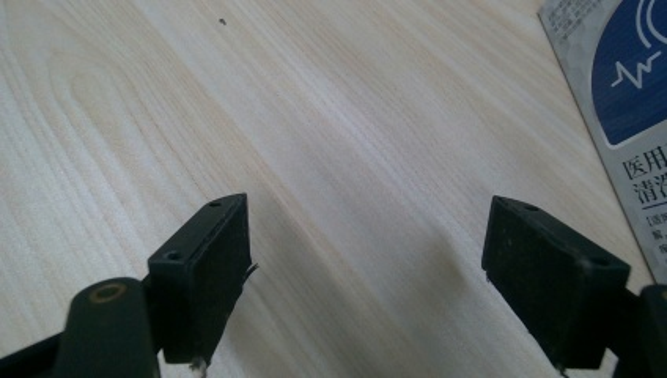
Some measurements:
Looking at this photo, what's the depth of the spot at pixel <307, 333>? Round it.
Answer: About 11 centimetres.
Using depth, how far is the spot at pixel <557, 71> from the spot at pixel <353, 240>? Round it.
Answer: About 11 centimetres.
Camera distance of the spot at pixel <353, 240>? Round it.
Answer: About 12 centimetres.
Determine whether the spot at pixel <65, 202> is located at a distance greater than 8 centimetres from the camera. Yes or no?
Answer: Yes.
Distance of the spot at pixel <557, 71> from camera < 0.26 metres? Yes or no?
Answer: Yes.
